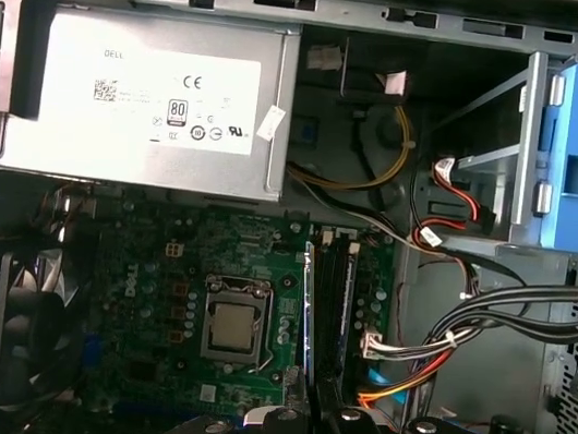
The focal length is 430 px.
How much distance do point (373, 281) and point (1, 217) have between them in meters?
0.250

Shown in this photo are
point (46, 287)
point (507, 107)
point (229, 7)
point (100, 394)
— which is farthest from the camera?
point (100, 394)

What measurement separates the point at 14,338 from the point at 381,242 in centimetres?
24.8

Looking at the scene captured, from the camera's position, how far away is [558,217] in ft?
0.610

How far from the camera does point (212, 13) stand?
19.1 centimetres

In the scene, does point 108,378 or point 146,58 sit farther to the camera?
point 108,378

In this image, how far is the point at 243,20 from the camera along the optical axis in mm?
194

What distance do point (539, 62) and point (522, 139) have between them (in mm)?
34

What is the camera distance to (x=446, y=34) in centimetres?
18.8

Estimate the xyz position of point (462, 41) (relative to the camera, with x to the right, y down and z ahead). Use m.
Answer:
(0.076, -0.077, 0.189)

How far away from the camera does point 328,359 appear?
1.044 ft

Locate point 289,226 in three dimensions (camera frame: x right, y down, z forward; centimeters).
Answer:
(0.0, 0.7, 33.9)

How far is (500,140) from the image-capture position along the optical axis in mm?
229

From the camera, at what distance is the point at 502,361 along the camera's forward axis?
36.1cm

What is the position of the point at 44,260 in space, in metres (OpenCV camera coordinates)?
(-0.135, 0.024, 0.234)

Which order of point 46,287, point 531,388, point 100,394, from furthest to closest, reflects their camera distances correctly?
1. point 531,388
2. point 100,394
3. point 46,287

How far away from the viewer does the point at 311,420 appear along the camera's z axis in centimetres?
11.0

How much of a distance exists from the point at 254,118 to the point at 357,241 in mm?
163

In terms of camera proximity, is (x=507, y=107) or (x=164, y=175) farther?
(x=507, y=107)

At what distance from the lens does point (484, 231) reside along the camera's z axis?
0.261 meters

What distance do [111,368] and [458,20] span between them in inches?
13.01

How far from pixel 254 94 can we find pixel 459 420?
0.321 m

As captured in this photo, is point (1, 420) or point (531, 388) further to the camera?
point (531, 388)
